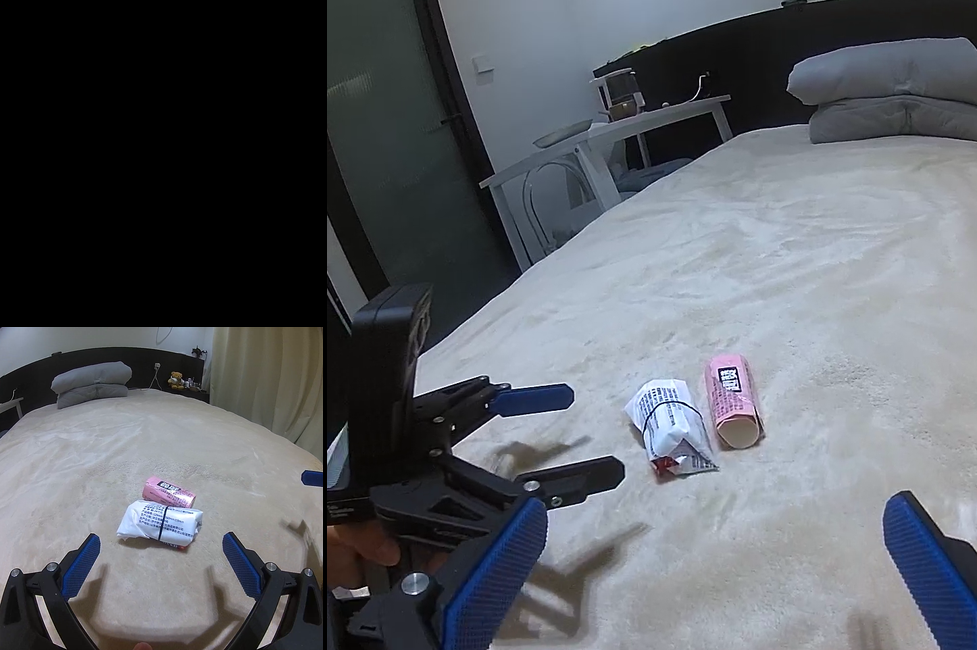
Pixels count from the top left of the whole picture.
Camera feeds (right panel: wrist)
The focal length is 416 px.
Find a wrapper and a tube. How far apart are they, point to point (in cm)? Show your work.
Wrapper: pixel (670, 421), depth: about 24.2 cm
Tube: pixel (734, 398), depth: about 25.9 cm
Gap across the image: about 4.1 cm
Depth gap = 25.9 - 24.2 = 1.7 cm
Straight-line distance = sqrt(gap across the image^2 + depth gap^2) = sqrt(4.1^2 + 1.7^2) = 4.4 cm
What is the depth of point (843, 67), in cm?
97.2
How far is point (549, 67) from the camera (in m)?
1.43
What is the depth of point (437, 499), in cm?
14.3
